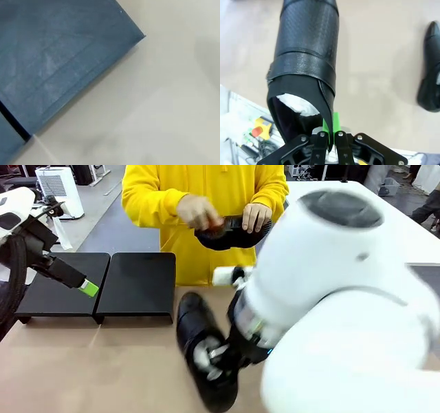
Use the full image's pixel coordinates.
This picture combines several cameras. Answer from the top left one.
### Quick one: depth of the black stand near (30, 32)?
0.34m

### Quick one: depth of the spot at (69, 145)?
0.39m

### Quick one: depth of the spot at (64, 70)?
0.35m

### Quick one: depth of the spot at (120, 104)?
0.40m

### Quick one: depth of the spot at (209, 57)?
0.43m

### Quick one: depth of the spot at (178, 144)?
0.39m

